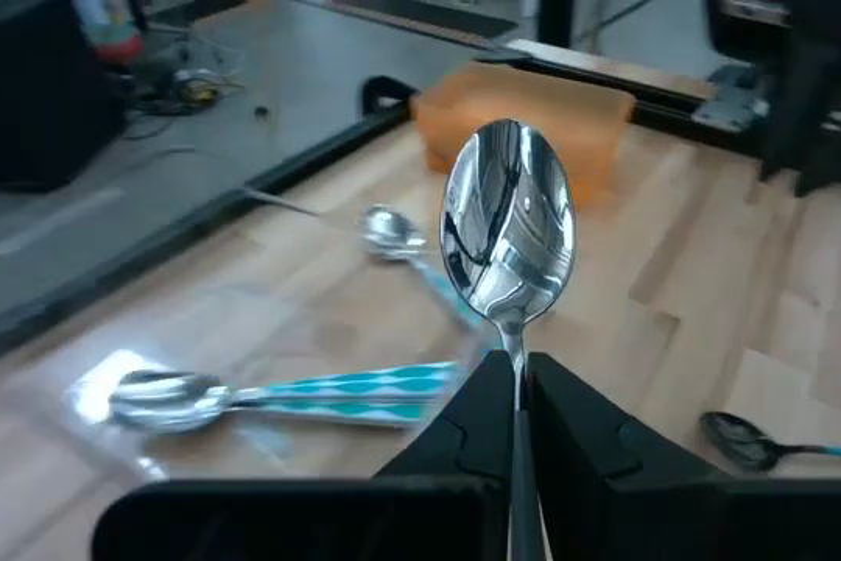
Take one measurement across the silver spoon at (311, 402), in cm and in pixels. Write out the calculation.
Actual size ~ 17.2 cm
Endpoints: (109, 401), (424, 403)
Size in pixels = sqrt((424 - 109)**2 + (403 - 401)**2) = 315 px
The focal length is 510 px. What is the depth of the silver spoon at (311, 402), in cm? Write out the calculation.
Distance from the camera = focal length * actual size / size in pixels = 510 * 17.2 / 315 = 27.8 cm
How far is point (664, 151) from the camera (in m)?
0.546
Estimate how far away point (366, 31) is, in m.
3.444
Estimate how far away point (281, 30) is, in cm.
342.7
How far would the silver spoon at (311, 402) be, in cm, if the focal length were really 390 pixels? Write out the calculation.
Distance from the camera = focal length * actual size / size in pixels = 390 * 17.2 / 315 = 21.3 cm
